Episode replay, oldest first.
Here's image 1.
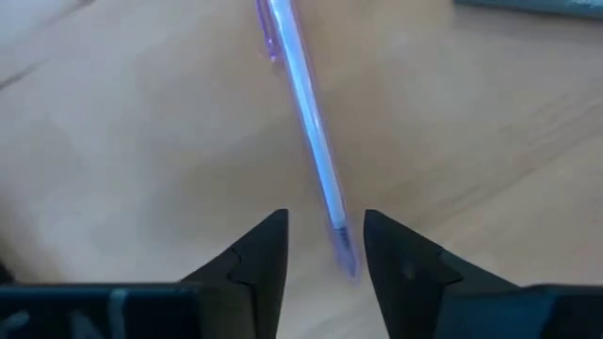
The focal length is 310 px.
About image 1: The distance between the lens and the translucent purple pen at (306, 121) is 11 centimetres.
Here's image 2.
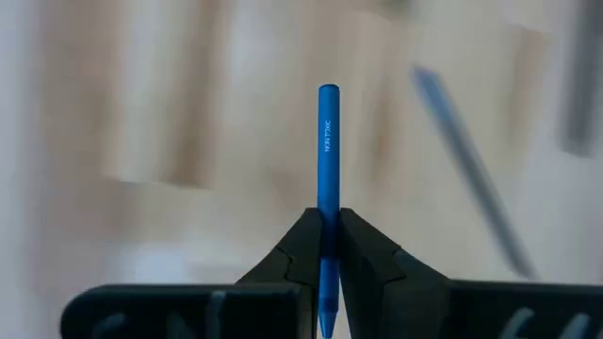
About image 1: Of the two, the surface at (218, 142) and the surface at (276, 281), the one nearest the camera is the surface at (276, 281).
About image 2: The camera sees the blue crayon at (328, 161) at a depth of 10 centimetres.
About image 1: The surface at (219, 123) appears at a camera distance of 11 centimetres.
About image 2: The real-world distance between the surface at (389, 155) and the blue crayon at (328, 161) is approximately 9 centimetres.
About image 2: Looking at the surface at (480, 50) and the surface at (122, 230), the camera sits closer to the surface at (122, 230).
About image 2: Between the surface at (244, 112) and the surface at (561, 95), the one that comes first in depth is the surface at (244, 112).
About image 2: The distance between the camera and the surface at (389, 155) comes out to 18 centimetres.
